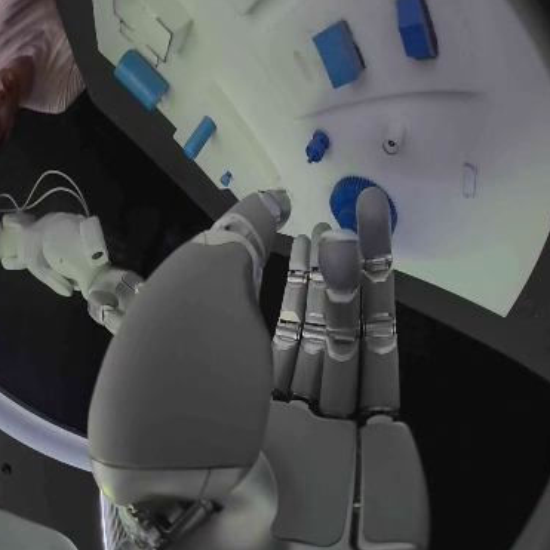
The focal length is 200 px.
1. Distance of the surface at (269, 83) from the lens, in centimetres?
Judging by eye, the surface at (269, 83) is 12.2 cm from the camera.
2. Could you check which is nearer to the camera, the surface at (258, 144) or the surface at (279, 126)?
Depth-wise, of the surface at (258, 144) and the surface at (279, 126), the nearer is the surface at (279, 126).
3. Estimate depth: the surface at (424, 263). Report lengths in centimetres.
The camera is separated from the surface at (424, 263) by 16.8 cm.
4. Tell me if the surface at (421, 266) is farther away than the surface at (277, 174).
no
